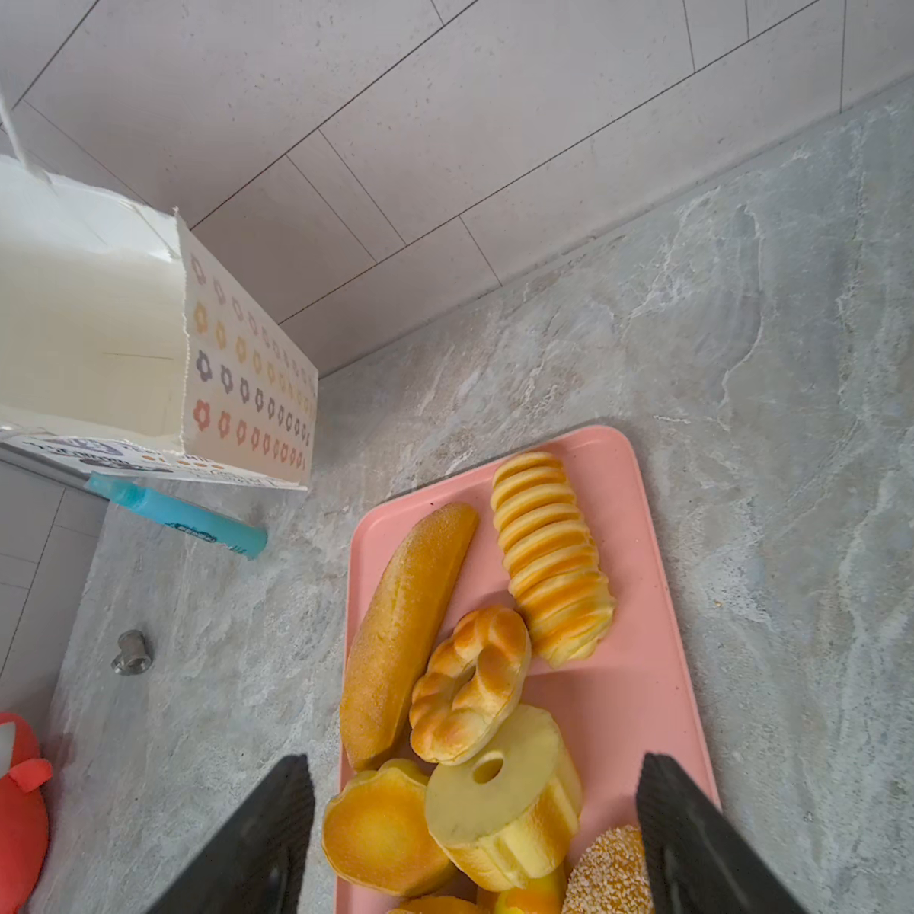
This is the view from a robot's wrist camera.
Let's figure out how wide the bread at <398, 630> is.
Roughly 2.2 inches
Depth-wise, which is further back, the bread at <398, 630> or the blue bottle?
The blue bottle
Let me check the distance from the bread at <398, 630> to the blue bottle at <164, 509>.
Roughly 10.7 inches
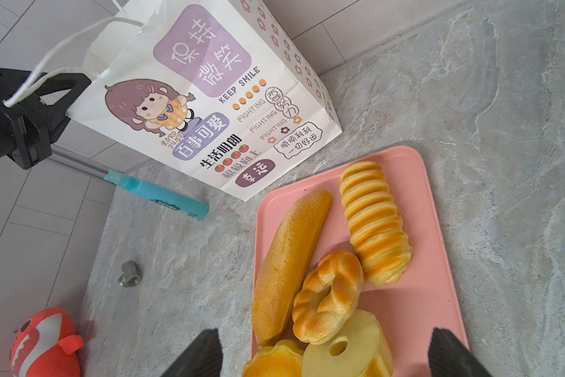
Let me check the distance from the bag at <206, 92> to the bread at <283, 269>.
Roughly 8.5 inches
